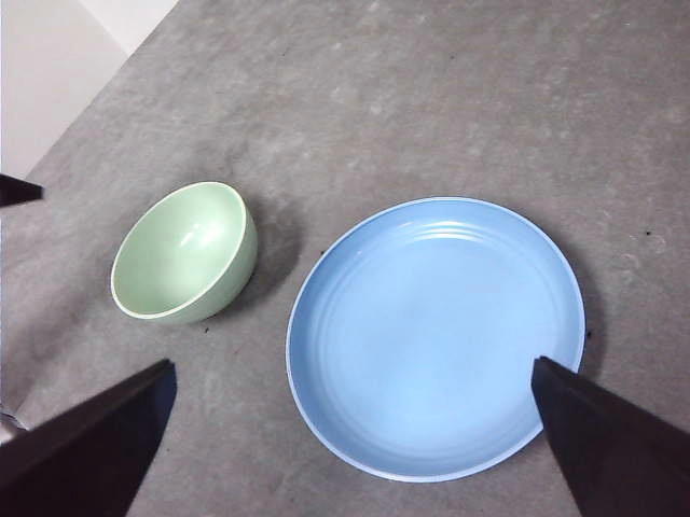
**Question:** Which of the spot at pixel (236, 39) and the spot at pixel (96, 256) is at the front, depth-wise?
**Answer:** spot at pixel (96, 256)

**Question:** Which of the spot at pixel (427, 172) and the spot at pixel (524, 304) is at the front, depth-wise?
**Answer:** spot at pixel (524, 304)

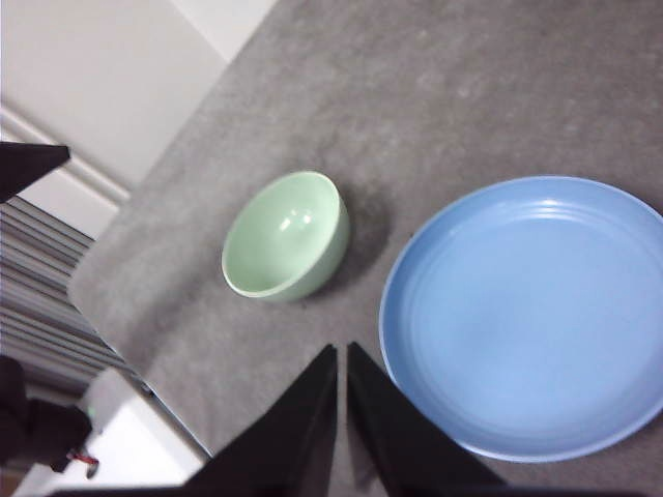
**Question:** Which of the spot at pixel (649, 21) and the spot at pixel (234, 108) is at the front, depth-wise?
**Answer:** spot at pixel (649, 21)

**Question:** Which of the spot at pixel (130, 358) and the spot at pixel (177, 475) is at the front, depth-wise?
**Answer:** spot at pixel (177, 475)

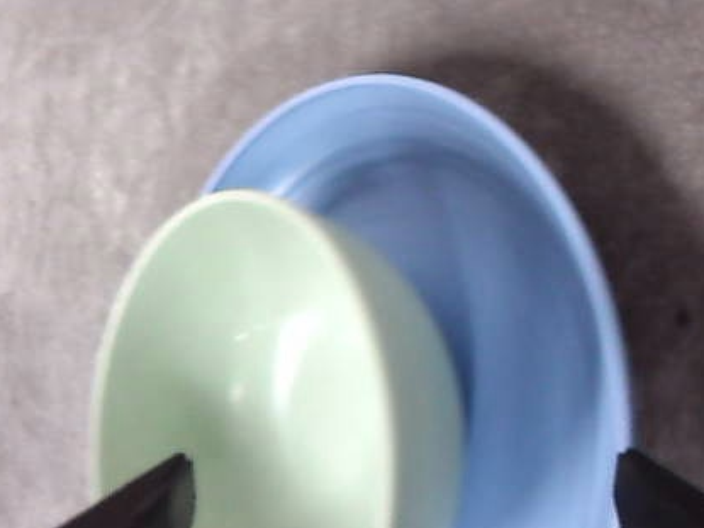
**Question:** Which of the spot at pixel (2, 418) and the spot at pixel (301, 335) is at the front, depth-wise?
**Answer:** spot at pixel (301, 335)

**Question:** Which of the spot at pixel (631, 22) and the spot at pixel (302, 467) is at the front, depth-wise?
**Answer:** spot at pixel (631, 22)

